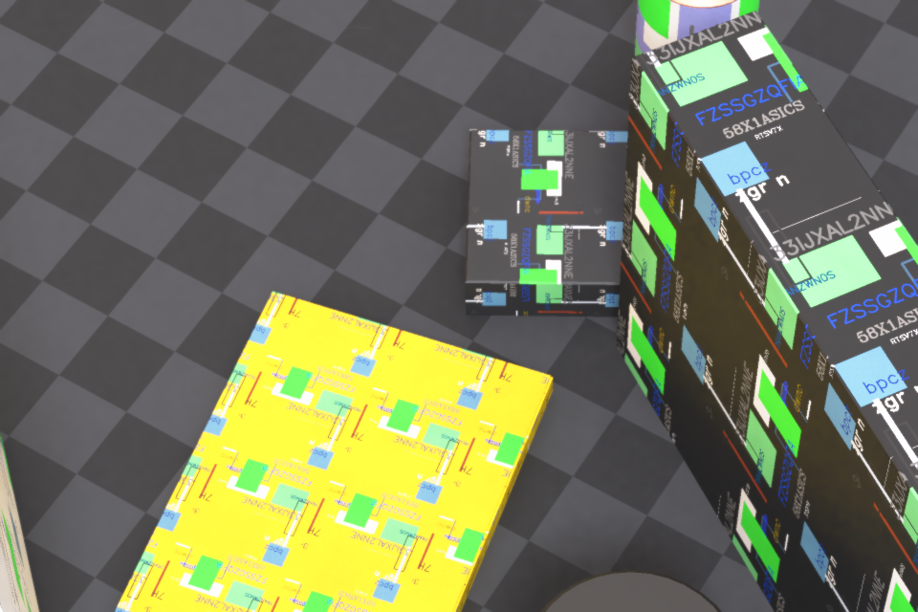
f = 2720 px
depth at pixel (251, 592) = 1.1 m
pixel (251, 592) to the box at (544, 223) straight line = 0.2 m
distance from camera to the box at (544, 223) = 1.2 m
pixel (566, 246) z distance from camera = 1.2 m
depth at pixel (269, 253) = 1.2 m
pixel (732, 243) depth (from camera) = 1.0 m
pixel (269, 253) distance from pixel (653, 415) = 0.2 m
camera-to-pixel (258, 603) distance = 1.1 m
